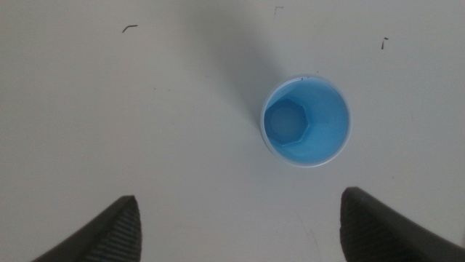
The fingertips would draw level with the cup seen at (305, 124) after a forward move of 19.9 centimeters.
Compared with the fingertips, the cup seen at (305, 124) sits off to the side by 6.7 centimeters to the right.
